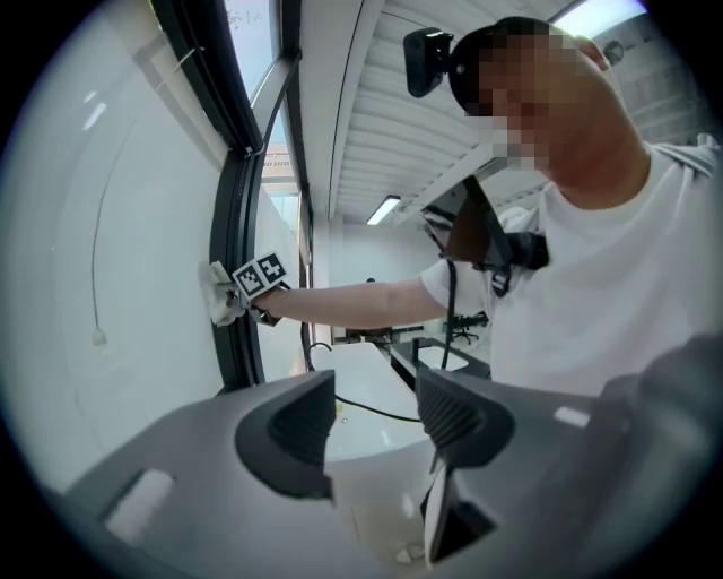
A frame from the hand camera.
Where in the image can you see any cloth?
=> (220, 296)
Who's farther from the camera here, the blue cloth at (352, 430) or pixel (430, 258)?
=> no blue cloth in this image
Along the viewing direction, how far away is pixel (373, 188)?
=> roughly 2.16m
